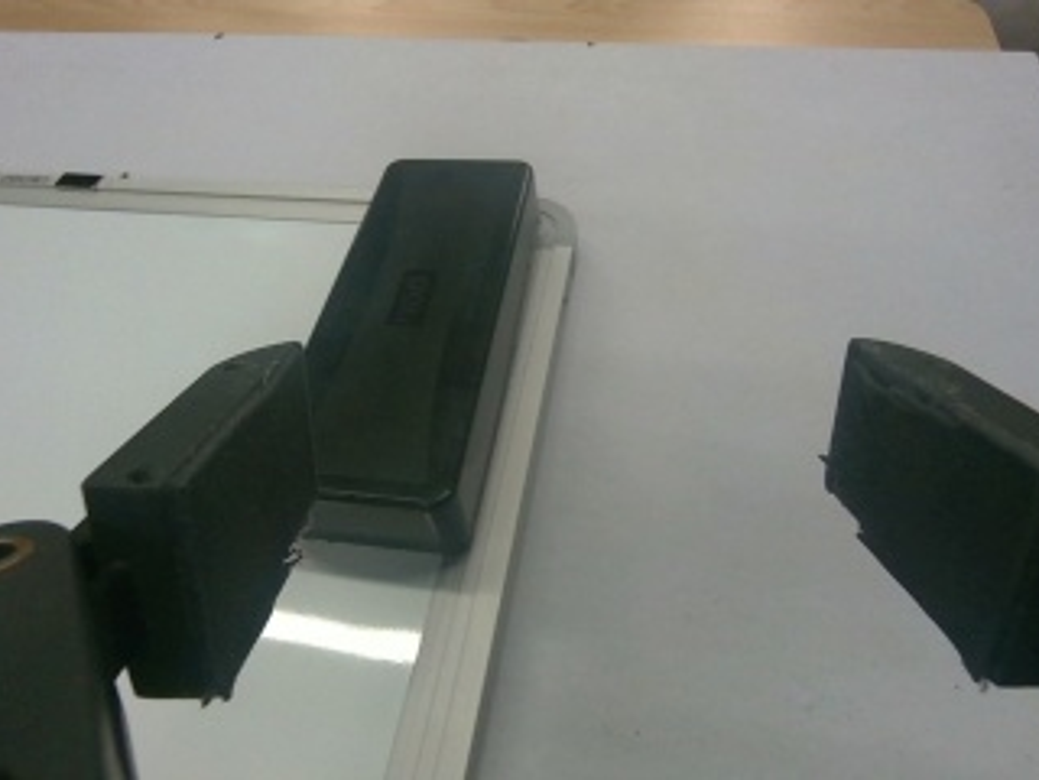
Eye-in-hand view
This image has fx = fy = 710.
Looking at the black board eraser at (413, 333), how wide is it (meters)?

0.053 m

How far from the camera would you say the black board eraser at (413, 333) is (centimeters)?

18.6 cm

